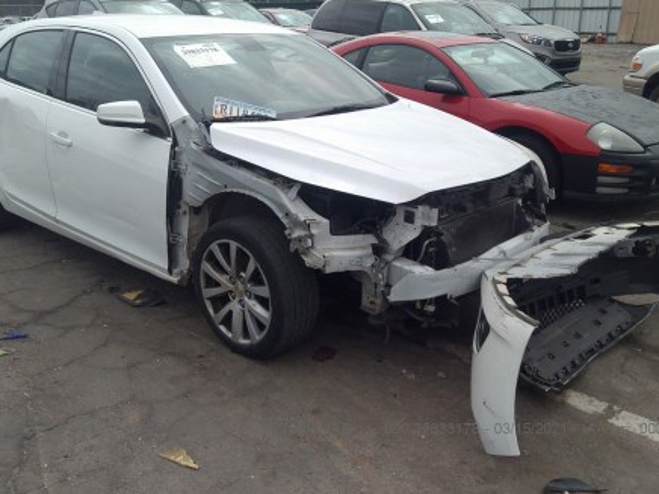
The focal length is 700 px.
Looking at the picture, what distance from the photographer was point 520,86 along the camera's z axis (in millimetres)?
6569

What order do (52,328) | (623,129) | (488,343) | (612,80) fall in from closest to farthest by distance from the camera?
(488,343) < (52,328) < (623,129) < (612,80)

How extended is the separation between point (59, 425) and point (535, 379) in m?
2.27

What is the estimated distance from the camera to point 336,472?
299 cm

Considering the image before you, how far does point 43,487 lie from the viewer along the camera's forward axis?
9.72 ft

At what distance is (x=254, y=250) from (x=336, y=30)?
832 cm

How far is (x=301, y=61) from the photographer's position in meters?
4.72

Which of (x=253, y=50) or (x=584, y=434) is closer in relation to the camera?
(x=584, y=434)

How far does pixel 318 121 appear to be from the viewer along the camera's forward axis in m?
3.98

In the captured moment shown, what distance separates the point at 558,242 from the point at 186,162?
206 cm

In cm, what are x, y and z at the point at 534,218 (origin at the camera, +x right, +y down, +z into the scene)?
(122, -17, 408)

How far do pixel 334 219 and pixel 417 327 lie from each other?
42.9 inches

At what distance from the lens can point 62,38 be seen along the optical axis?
4842mm

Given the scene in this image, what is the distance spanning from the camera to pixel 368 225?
348 centimetres

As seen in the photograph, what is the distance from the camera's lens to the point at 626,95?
264 inches

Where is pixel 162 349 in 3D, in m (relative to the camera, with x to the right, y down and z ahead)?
(-0.94, 0.58, 4.05)

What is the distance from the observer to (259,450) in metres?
3.14

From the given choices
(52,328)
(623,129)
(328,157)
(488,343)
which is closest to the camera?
(488,343)

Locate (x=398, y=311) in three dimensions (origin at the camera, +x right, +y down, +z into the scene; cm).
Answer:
(37, 35, 371)

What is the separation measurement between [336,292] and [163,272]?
3.35 feet

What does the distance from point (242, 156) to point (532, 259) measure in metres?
1.56

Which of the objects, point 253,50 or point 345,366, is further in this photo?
point 253,50

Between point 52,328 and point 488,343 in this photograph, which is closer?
point 488,343
